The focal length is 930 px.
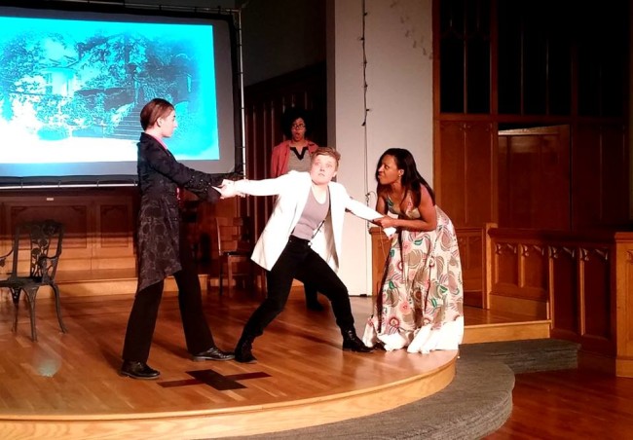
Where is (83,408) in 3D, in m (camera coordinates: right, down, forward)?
(-1.06, 0.85, 4.23)

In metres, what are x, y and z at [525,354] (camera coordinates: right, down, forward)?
(1.49, 0.97, 6.68)

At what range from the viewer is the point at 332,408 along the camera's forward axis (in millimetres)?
4508

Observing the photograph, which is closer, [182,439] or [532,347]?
[182,439]

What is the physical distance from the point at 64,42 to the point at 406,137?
11.2 ft

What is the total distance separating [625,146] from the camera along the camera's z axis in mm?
10352

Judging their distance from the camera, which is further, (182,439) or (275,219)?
(275,219)

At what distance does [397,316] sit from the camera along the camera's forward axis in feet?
18.6

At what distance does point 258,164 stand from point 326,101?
6.56ft

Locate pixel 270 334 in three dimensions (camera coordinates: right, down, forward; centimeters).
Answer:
(-32, 79, 641)

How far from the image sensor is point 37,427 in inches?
161

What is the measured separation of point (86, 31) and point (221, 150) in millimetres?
1436

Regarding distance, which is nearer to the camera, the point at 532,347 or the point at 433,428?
the point at 433,428

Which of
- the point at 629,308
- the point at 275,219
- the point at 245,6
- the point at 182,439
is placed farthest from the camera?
the point at 245,6

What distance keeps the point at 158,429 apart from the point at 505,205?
7.58m

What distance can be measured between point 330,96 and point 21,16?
2.99m

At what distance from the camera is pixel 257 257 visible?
5.19m

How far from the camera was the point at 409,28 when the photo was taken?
30.1ft

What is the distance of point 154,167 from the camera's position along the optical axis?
4730 mm

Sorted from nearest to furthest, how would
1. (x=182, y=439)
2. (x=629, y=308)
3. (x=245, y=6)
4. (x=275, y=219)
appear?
(x=182, y=439), (x=275, y=219), (x=629, y=308), (x=245, y=6)

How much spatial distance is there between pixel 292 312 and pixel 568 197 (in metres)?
4.16

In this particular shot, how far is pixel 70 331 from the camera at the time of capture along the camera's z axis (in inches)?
261

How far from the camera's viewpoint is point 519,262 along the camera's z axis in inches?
298
